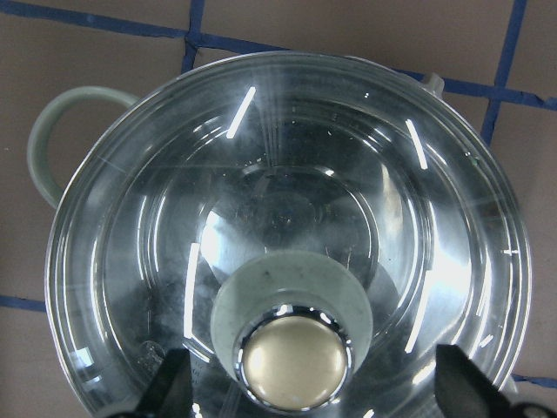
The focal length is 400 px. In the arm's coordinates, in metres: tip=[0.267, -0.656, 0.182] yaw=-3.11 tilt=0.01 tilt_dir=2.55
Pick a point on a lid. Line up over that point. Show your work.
Lid: at (165, 237)
Going straight down, the gripper lands at: (310, 354)
Gap right in the picture ≈ -0.076 m
Gap up in the picture ≈ 0.034 m
Picture right, in the arm's axes = (cos(yaw), sin(yaw)) = (cos(-3.11), sin(-3.11)) = (-1.000, -0.032)
Picture up, in the arm's axes = (-sin(yaw), cos(yaw)) = (0.032, -1.000)
Move = gap right · picture right + gap up · picture up = -0.076 · (-1.000, -0.032) + 0.034 · (0.032, -1.000) = (0.077, -0.032) m
Goal = tip + move = (0.267, -0.656) + (0.077, -0.032) = (0.344, -0.688) m
Length of the move = √(0.077² + (-0.032)²) = 0.083 m
Lined up before moving (within 0.02 m)? 0.083 ≥ 0.02, so no
